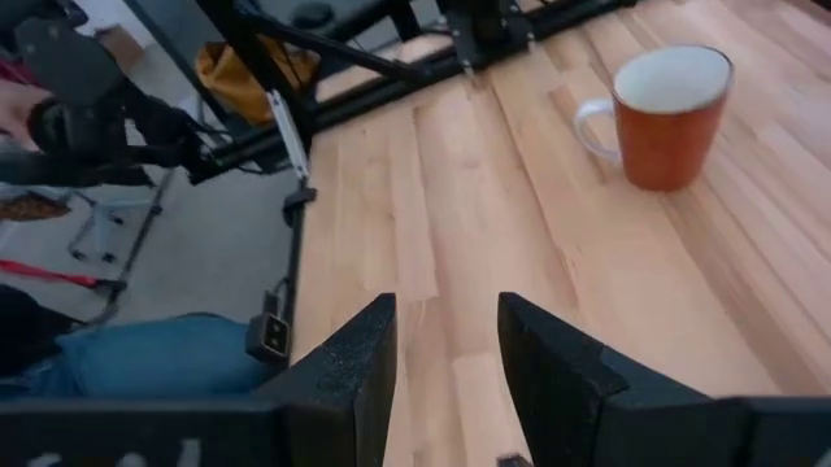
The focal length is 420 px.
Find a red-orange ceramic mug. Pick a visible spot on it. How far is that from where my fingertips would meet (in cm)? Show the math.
Where the fingertips would meet: at (454, 309), depth ≈ 10.9 cm
Red-orange ceramic mug: at (665, 105), depth ≈ 36.4 cm
Forward = object depth − fingertip depth = 36.4 − 10.9 = 25.5 cm
Right of the fingertips ≈ 20.9 cm
Down from the fingertips ≈ -13.4 cm
Total distance = √(forward² + right² + down²) = √(25.5² + 20.9² + (-13.4)²) = 35.6 cm
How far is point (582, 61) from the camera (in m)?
0.62
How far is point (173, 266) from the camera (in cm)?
207.5
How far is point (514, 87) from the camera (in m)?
0.64
